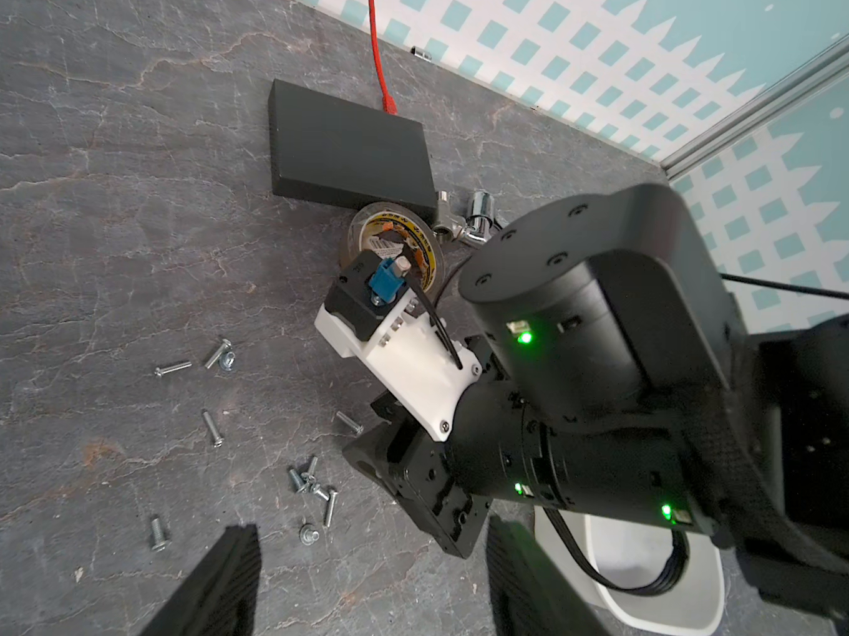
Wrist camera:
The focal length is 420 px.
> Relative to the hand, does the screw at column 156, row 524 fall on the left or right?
Looks like left.
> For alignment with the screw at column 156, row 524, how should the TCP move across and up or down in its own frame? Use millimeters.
It's 122mm to the left and 122mm down.
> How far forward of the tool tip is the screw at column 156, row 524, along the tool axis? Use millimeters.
Still 102mm.
